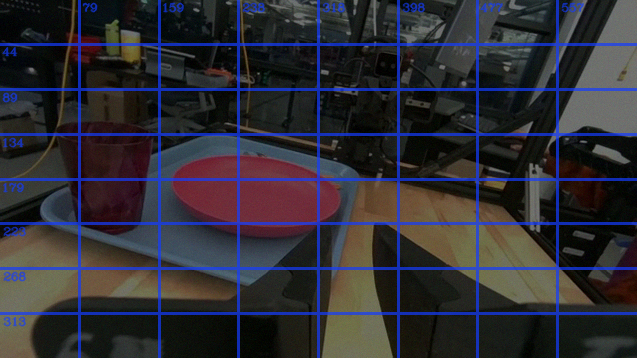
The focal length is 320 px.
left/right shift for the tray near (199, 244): left: 6 in
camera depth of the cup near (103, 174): 14 in
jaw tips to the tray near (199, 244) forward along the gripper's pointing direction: 10 in
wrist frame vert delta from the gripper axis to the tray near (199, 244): down: 6 in
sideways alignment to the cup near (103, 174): left: 10 in
